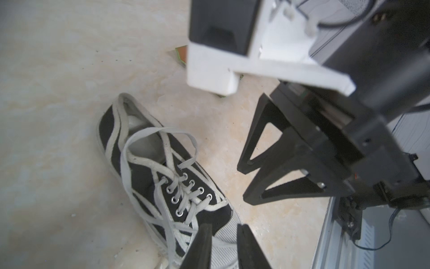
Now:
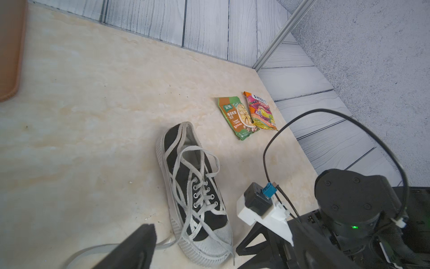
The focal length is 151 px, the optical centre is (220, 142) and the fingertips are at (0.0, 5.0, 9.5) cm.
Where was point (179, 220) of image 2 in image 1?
[162, 241]
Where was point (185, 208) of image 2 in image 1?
[162, 224]
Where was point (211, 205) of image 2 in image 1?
[203, 202]
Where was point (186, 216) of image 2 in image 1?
[166, 236]
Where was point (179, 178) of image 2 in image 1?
[139, 186]
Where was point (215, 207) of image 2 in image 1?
[209, 201]
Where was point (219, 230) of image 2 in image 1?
[224, 229]
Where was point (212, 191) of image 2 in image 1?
[199, 183]
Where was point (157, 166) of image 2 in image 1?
[110, 175]
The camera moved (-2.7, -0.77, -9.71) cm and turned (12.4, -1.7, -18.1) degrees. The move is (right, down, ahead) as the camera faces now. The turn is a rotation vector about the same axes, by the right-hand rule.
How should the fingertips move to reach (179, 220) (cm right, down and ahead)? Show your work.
In image 1: (162, 241)
Lens distortion: small
With the camera's turn undone = (162, 241) rotated by (-12.4, 1.7, 18.1) degrees = (120, 265)
Disparity in x = 120 - 179 = -59 px
Pixels from centre = 120 - 220 = -100 px
Depth = (focal length · move right - pixels from centre · move ahead) / disparity = (151 · (-2.7) - (-100) · (-9.71)) / (-59) = (-407.7 - 971) / (-59) = -1378.7 / (-59) = 23.4 cm
Right of the camera ≈ -6.3 cm
Down from the camera ≈ 11.3 cm
Offset = (right, down, depth) - fingertips = (-6.3, 11.3, 23.4) - (0.0, 5.0, 9.5) = (-6.3, 6.3, 13.9) cm
Would the fingertips close on that exact spot? no
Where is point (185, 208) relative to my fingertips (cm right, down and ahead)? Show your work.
In image 1: (162, 224)
Lens distortion: small
With the camera's turn undone = (162, 224) rotated by (-12.4, 1.7, 18.1) degrees = (128, 244)
Disparity in x = 128 - 185 = -57 px
Pixels from centre = 128 - 220 = -92 px
Depth = (focal length · move right - pixels from centre · move ahead) / disparity = (151 · (-2.7) - (-92) · (-9.71)) / (-57) = (-407.7 - 893.32) / (-57) = -1301.02 / (-57) = 22.8 cm
Right of the camera ≈ -5.3 cm
Down from the camera ≈ 9.4 cm
Offset = (right, down, depth) - fingertips = (-5.3, 9.4, 22.8) - (0.0, 5.0, 9.5) = (-5.3, 4.4, 13.3) cm
Would the fingertips close on that exact spot? no
